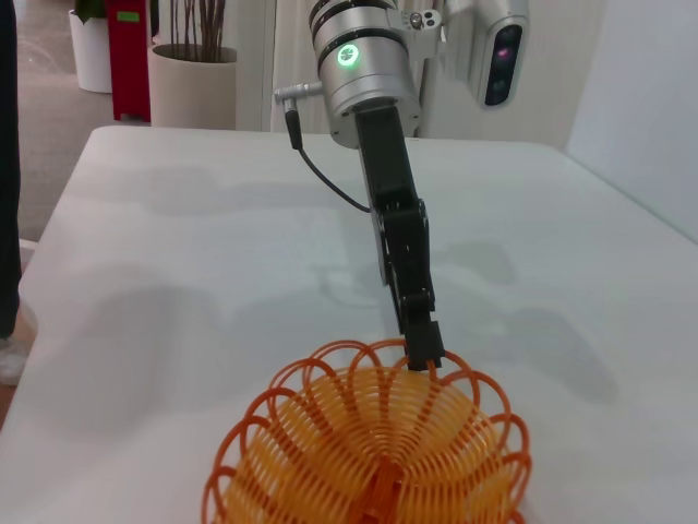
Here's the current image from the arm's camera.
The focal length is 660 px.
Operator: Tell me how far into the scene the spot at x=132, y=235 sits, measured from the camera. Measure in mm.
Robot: 563 millimeters
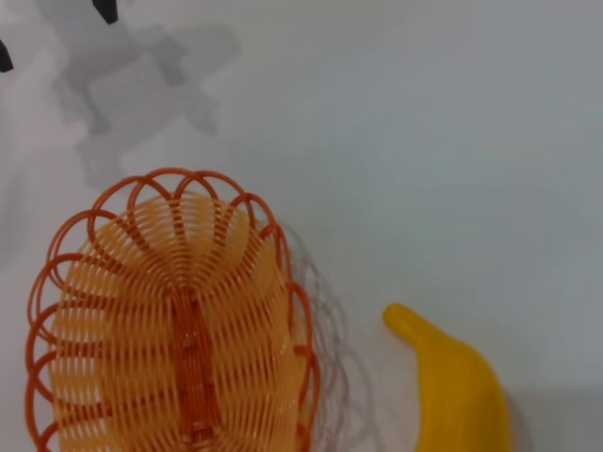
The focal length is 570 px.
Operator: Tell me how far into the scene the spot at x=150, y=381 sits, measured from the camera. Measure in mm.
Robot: 281 millimeters
